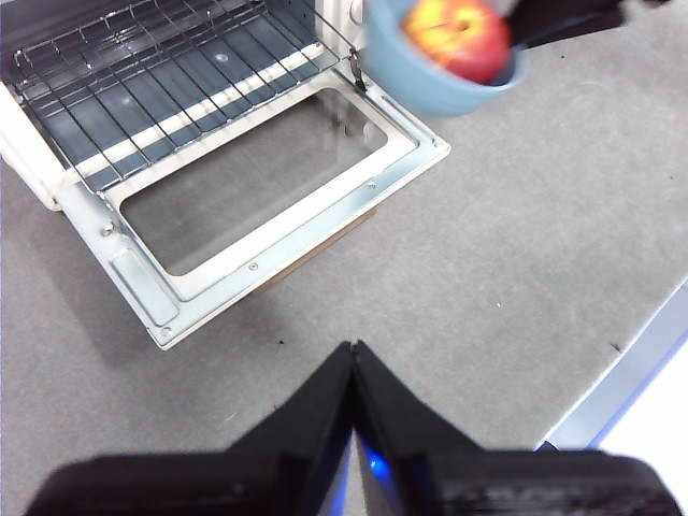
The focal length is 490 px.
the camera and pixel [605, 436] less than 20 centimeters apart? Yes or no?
No.
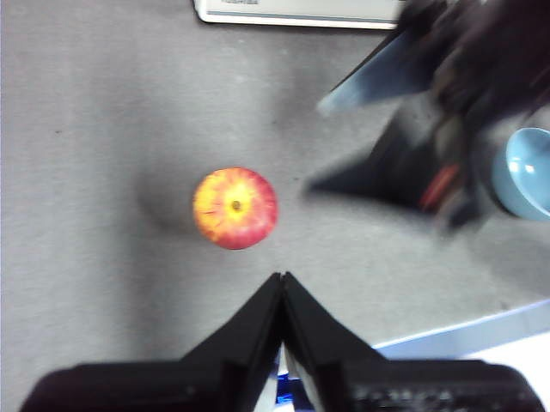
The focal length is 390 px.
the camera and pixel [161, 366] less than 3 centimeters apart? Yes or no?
No.
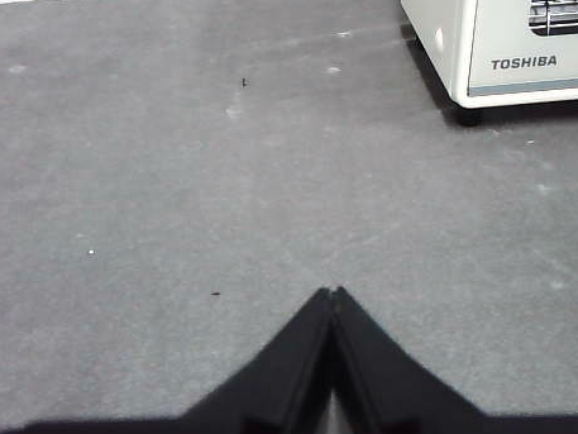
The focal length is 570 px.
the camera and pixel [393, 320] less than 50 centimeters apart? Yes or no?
Yes.
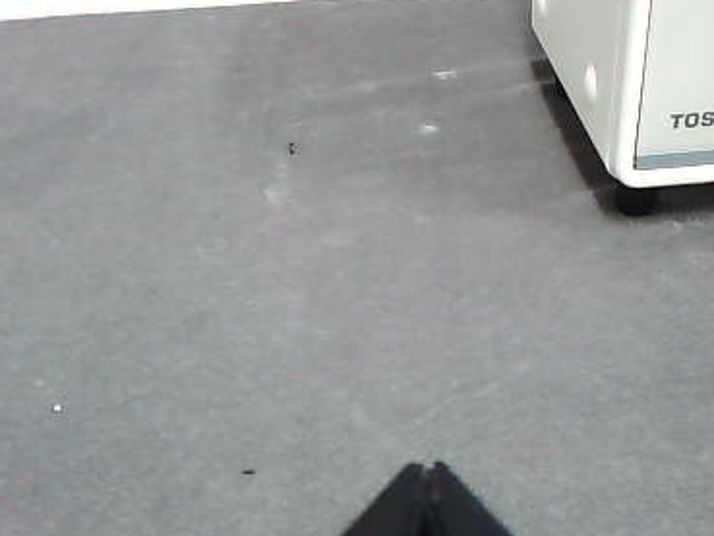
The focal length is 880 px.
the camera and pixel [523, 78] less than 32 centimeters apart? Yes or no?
No.
